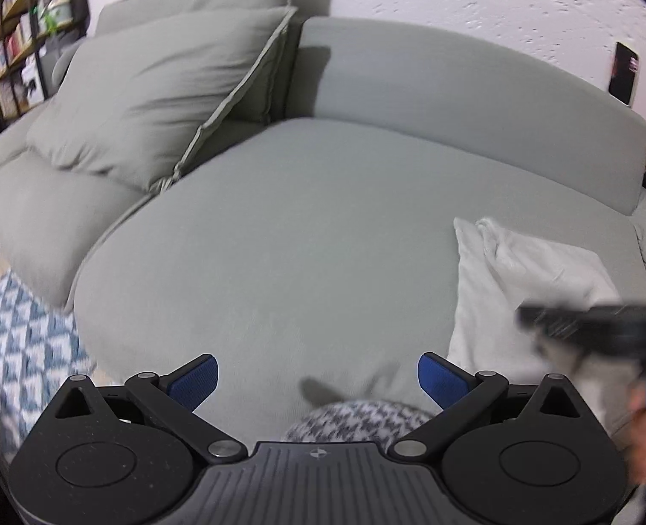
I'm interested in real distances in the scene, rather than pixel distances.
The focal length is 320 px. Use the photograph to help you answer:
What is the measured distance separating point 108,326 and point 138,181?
28.2 centimetres

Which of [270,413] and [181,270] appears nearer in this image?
[270,413]

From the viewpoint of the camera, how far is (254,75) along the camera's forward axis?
527 millimetres

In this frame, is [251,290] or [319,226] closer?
[251,290]

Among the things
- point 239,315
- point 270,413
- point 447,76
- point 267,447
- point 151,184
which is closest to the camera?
point 267,447

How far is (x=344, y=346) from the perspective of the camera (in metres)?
0.248

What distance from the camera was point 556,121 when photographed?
0.467 metres

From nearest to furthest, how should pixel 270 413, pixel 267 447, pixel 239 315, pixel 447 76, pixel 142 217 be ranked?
pixel 267 447
pixel 270 413
pixel 239 315
pixel 142 217
pixel 447 76

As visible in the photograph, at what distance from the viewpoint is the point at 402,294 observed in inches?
11.42

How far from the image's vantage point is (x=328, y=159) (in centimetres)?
48.6

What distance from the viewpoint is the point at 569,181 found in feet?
1.630

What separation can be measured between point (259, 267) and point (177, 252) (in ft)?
0.335

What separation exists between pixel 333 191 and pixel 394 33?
0.434 meters

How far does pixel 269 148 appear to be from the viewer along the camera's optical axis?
0.516 metres

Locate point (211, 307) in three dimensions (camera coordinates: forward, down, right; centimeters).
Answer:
(27.5, 4.0, -10.2)

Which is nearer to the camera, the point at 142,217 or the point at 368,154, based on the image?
the point at 142,217

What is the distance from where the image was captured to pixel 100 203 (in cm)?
42.3

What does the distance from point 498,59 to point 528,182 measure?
0.883ft

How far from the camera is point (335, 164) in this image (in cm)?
47.5

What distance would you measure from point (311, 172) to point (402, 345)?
30.0 centimetres

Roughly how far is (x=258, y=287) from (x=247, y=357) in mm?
75

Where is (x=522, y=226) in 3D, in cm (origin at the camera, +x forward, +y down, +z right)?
(38.5, -5.5, 28.3)

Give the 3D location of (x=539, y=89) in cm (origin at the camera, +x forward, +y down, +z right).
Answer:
(45.9, -35.9, 43.8)
